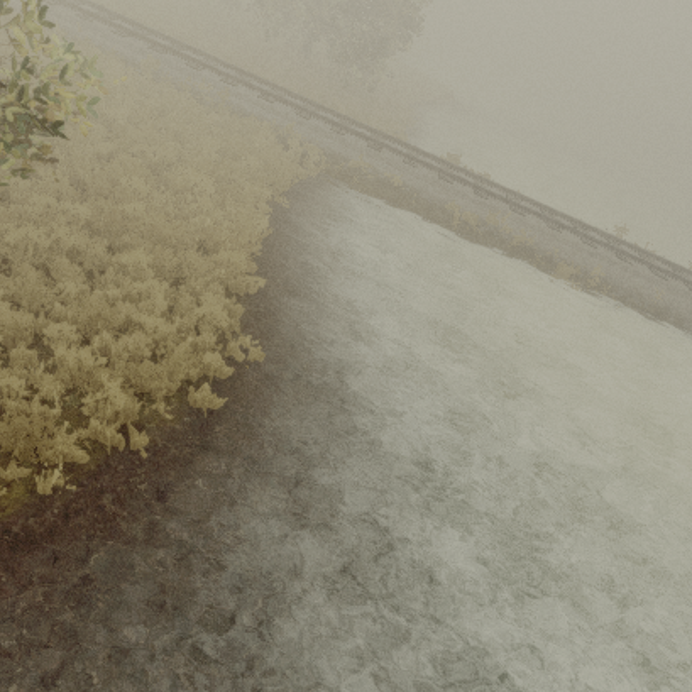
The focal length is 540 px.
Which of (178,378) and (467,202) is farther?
(467,202)

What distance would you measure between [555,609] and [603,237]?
61.0ft

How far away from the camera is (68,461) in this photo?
5.99m

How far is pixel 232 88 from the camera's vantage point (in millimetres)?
19878

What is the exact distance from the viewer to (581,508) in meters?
9.89

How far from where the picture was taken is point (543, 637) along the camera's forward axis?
23.4ft

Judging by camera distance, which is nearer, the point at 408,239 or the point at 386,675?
the point at 386,675

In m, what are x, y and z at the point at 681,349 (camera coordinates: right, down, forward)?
(11.04, 0.29, 19.80)

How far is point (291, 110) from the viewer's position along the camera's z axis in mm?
20466

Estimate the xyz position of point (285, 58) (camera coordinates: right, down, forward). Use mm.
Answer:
(-3180, -13793, 28322)

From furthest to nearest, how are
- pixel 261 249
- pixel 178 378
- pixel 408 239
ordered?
pixel 408 239 > pixel 261 249 > pixel 178 378

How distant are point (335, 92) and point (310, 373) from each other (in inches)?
911

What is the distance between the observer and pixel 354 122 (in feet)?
72.5

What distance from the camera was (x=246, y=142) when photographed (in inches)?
660

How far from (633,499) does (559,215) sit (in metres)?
14.4

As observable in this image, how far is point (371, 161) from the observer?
19861 mm

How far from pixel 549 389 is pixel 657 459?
270 centimetres

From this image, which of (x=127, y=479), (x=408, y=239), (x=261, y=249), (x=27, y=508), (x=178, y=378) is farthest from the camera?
(x=408, y=239)

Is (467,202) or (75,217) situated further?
(467,202)

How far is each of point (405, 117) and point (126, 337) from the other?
84.6ft

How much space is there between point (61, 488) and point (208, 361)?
9.97ft

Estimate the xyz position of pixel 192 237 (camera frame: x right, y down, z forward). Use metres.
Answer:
(-3.22, -2.19, 11.25)
